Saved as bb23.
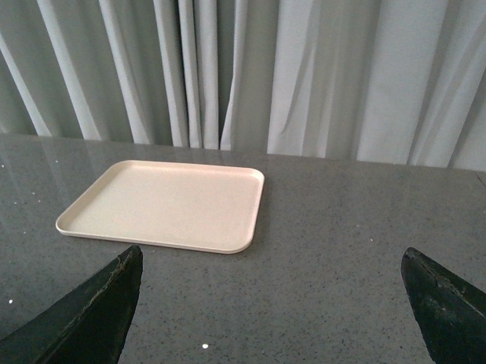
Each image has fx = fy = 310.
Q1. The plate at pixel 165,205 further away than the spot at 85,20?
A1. Nope.

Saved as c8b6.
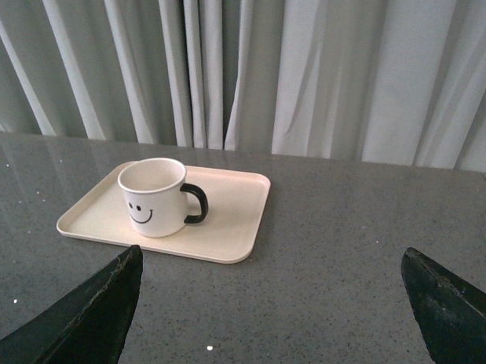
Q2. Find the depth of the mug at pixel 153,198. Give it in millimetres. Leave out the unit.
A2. 403

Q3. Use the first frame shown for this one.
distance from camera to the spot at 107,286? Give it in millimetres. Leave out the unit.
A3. 78

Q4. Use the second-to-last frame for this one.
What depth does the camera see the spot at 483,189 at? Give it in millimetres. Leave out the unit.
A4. 555

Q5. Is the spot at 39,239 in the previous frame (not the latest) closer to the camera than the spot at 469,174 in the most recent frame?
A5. Yep.

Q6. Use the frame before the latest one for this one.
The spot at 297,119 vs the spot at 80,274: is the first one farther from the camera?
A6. Yep.

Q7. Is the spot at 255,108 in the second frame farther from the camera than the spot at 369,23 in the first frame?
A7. Yep.

